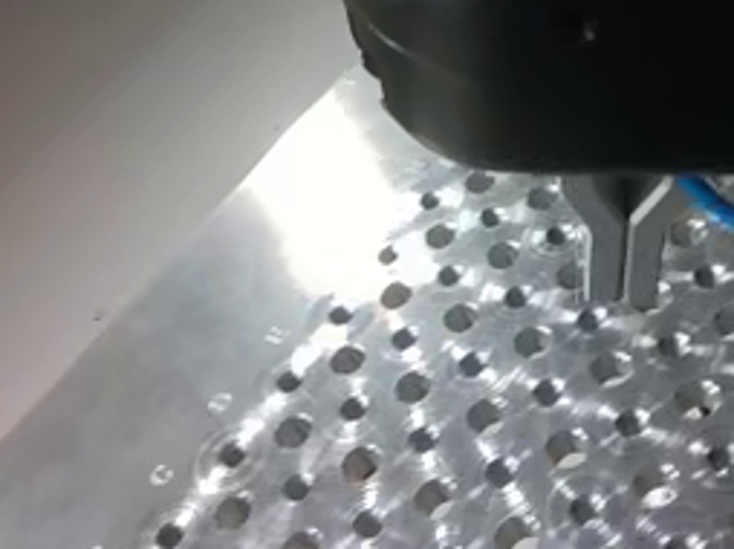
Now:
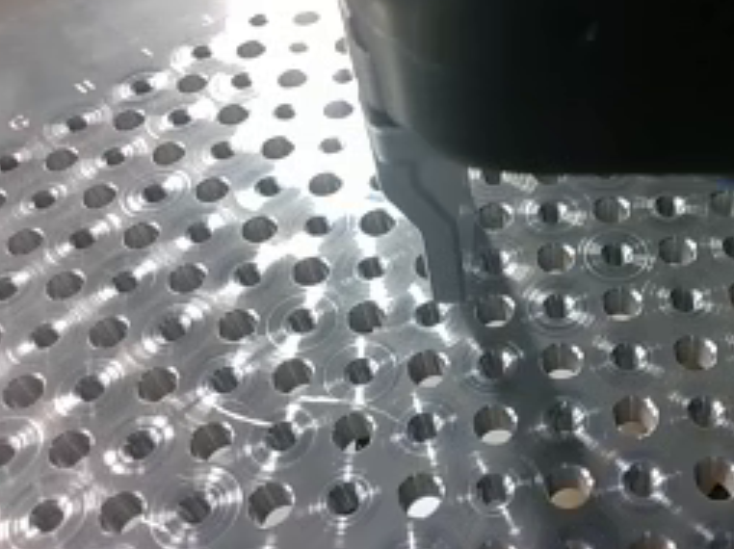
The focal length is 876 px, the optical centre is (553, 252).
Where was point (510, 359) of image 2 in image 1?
out of view
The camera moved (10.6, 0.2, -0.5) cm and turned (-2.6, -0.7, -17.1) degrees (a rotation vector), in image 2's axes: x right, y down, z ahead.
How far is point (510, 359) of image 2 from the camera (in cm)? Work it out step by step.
Match in image 1: out of view, so can't triangulate
Estimated depth ~ 18.7 cm
